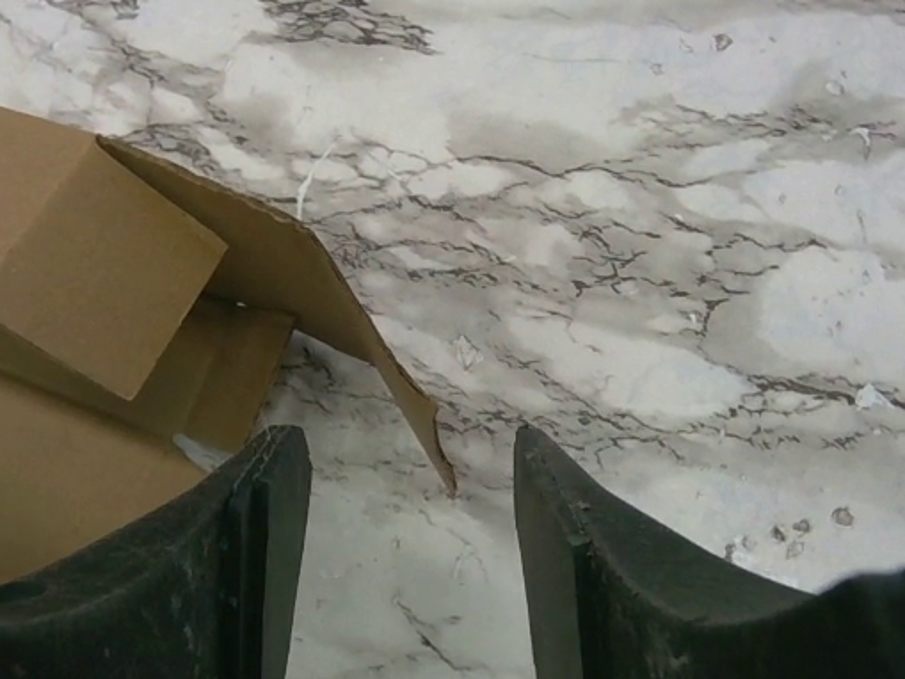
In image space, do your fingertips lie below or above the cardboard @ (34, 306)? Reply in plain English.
In the image, the fingertips are below the cardboard @ (34, 306).

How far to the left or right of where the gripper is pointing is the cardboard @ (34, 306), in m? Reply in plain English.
In the left-right direction, the cardboard @ (34, 306) is displaced from the claw by 0.079 meters left.

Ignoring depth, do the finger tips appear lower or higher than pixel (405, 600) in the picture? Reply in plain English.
The finger tips are higher in the picture.

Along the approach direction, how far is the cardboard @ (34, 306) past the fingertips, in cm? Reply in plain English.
Moving straight along its axis, the tool tip reaches the level of the cardboard @ (34, 306) after 2.9 centimeters.

